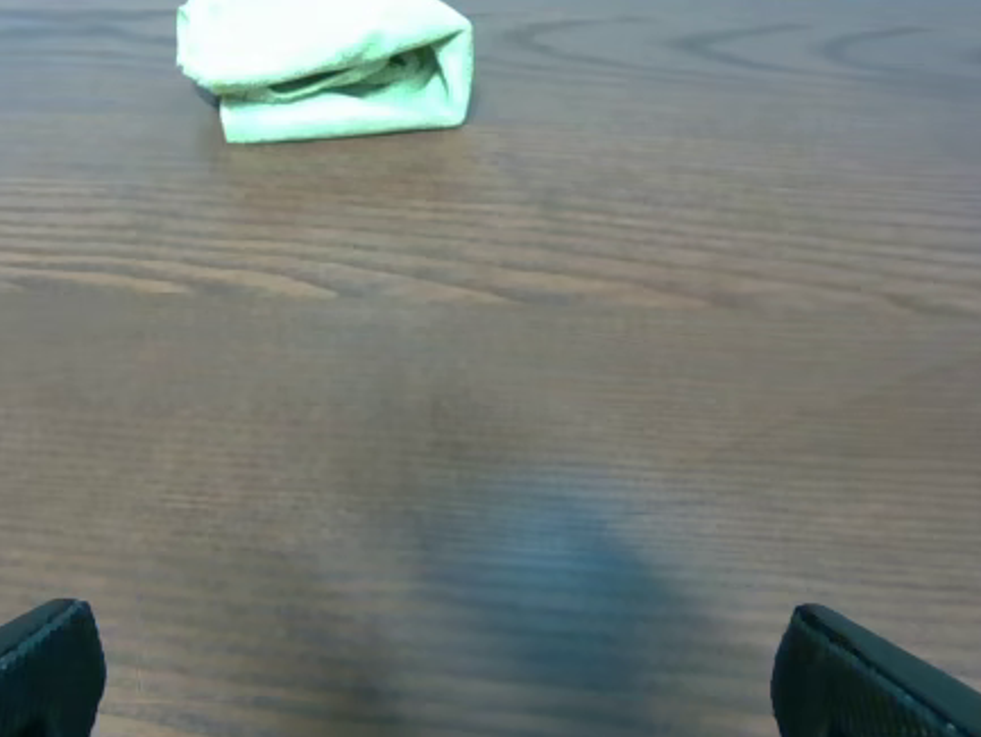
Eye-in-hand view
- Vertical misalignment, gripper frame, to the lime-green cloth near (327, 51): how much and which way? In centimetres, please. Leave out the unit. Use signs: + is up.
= 5.9
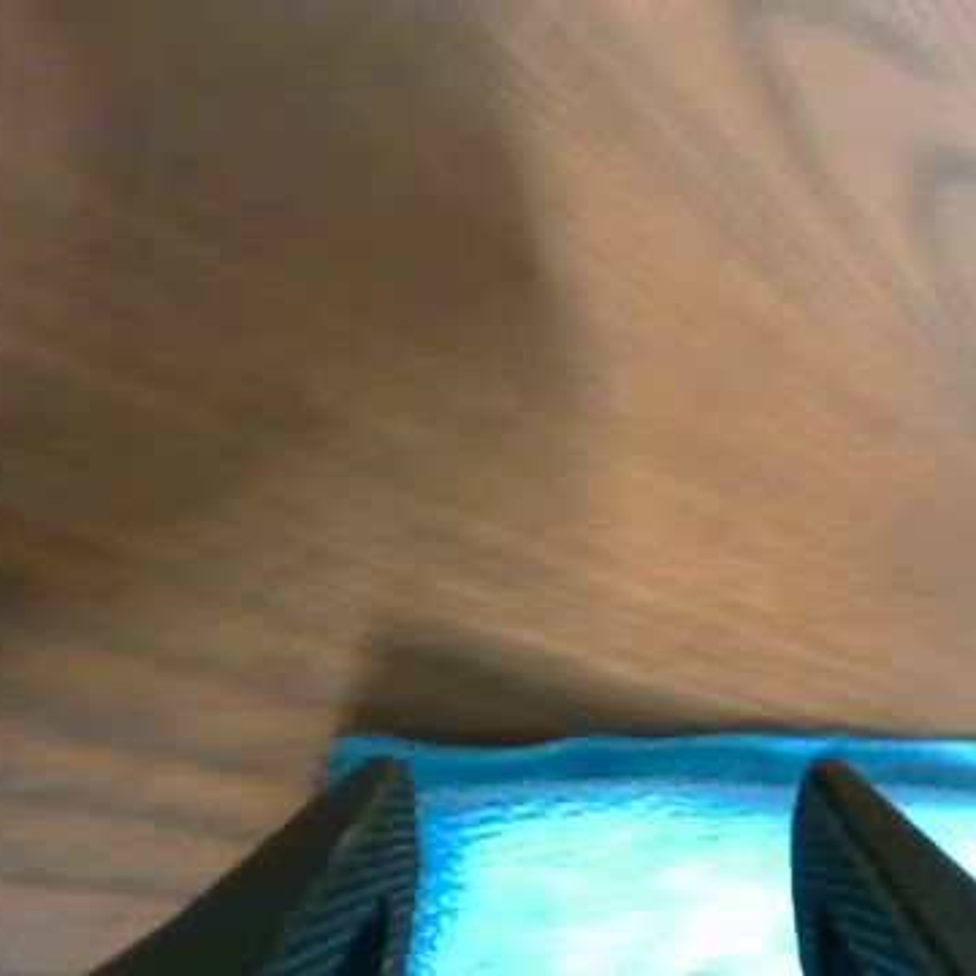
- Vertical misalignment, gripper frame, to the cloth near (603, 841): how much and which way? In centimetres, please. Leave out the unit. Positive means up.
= -6.2
